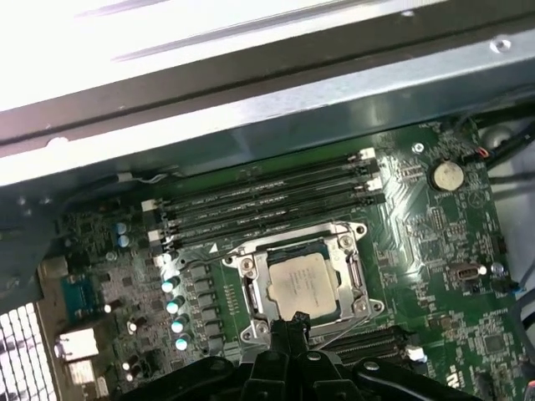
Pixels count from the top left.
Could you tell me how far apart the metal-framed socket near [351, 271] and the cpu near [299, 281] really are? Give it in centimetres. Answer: 3.7 centimetres
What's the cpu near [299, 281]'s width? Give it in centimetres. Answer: 4.7 centimetres
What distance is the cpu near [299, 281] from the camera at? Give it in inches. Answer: 8.9 inches
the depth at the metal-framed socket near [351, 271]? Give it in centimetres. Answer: 22.8 centimetres
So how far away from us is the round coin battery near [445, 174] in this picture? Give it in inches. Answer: 8.9 inches
